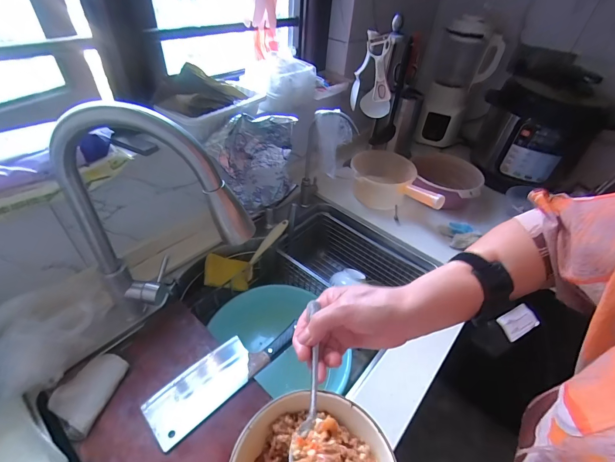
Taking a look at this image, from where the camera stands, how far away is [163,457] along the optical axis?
0.448 m

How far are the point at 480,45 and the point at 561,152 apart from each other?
48.4 cm

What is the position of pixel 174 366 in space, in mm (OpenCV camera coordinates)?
(-234, 237, 543)

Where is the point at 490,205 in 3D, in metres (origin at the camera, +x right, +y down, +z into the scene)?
(0.563, -0.080, 0.951)

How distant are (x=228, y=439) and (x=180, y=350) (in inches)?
7.00

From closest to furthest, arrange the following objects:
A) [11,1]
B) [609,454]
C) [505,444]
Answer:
[609,454] < [11,1] < [505,444]

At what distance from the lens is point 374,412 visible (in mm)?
508

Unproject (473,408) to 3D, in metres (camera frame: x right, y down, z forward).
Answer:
(0.639, 0.681, 1.188)

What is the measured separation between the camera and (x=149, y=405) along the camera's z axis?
489 millimetres

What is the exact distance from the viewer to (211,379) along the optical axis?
1.714ft

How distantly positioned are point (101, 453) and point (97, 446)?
11 millimetres

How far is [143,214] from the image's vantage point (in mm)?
755

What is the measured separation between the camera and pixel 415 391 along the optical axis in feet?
1.706

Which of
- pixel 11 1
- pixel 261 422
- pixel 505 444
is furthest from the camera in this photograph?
pixel 505 444

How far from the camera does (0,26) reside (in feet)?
1.943

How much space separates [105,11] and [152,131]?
296 millimetres

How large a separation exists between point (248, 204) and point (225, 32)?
398 millimetres

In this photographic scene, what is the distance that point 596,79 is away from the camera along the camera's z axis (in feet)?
2.616

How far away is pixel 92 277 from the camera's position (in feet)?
2.051

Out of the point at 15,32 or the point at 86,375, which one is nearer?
the point at 86,375

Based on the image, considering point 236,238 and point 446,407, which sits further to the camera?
point 446,407

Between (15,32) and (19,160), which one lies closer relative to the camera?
(19,160)

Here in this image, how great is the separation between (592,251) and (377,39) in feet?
2.231
